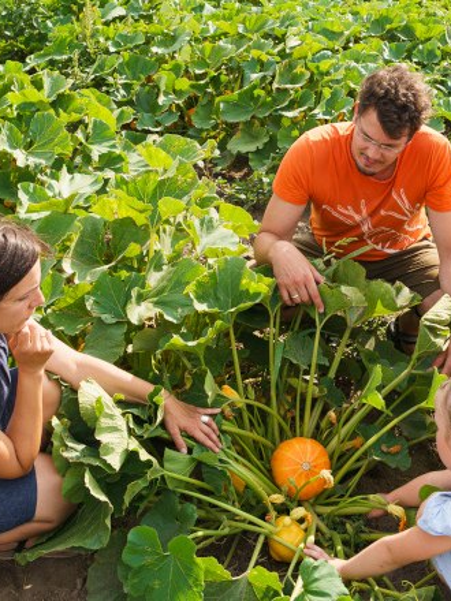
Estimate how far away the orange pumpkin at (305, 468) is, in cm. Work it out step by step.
Edges: (301, 436), (301, 500)
Actual span ≈ 21.5 cm
Apparent span = 500 − 436 = 64 px
Focal length ≈ 860 px
Depth = focal length × actual span ÷ apparent span = 860 × 21.5 ÷ 64 = 288.9 cm
